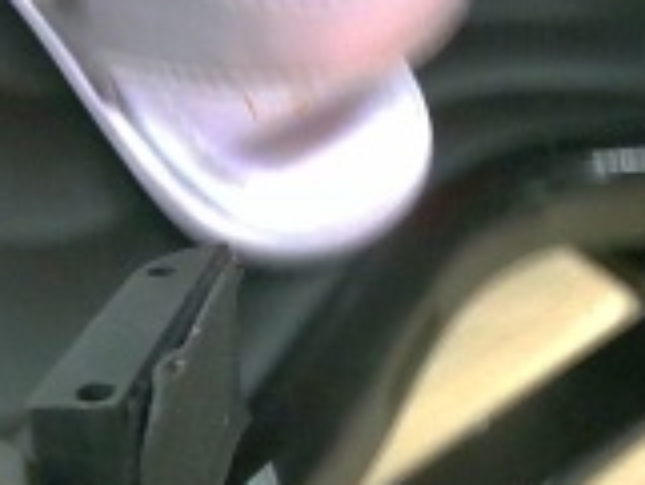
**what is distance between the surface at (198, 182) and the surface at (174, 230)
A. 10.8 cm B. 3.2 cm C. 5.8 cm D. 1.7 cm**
D. 1.7 cm

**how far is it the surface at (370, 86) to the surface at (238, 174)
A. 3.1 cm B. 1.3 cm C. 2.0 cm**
A. 3.1 cm

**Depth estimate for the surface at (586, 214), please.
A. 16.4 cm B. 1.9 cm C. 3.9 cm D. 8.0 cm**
A. 16.4 cm

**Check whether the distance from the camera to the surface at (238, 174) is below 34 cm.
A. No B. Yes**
B. Yes

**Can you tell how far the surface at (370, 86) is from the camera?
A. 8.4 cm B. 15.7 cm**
B. 15.7 cm

